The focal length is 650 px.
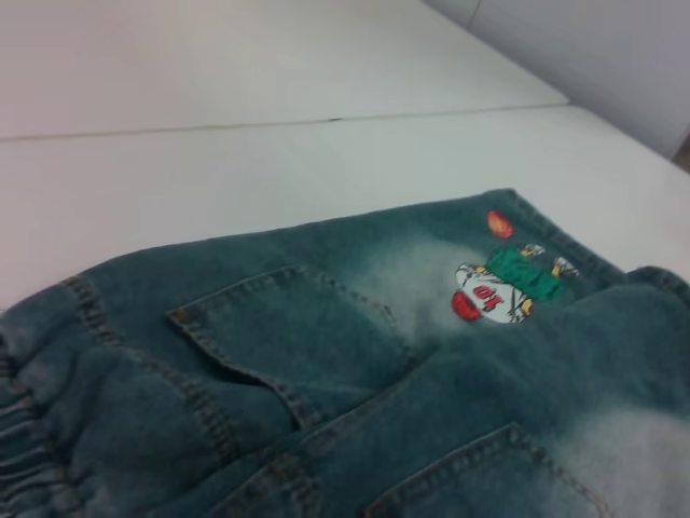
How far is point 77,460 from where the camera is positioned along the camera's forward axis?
0.265 meters

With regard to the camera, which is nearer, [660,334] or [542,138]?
[660,334]

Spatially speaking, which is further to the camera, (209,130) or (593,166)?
(593,166)

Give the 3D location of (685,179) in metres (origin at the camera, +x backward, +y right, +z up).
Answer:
(-0.830, 0.434, 0.104)

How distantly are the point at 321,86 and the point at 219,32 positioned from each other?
132 millimetres

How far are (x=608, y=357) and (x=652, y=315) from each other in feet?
0.258

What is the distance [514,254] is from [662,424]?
0.173 meters

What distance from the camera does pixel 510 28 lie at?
1039 mm

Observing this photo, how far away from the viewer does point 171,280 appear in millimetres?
350

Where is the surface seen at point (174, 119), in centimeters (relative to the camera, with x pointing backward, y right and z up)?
(-54.0, -13.3, 11.7)

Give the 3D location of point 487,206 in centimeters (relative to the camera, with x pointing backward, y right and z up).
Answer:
(-58.1, 13.3, 4.9)

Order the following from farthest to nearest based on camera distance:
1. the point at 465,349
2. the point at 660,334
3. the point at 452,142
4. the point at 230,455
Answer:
the point at 452,142, the point at 660,334, the point at 465,349, the point at 230,455

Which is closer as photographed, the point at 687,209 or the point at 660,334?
the point at 660,334

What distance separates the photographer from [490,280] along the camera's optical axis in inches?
19.49

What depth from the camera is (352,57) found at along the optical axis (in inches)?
31.38

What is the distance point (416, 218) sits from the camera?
520 millimetres

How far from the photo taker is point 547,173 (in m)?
0.704

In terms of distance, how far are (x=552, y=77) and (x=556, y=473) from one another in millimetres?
791

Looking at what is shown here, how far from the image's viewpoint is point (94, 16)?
648 mm

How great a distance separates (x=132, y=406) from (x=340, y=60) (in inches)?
22.86

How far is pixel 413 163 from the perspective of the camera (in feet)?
2.033

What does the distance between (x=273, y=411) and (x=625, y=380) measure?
0.813ft

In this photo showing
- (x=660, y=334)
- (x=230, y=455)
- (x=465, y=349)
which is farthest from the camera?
(x=660, y=334)
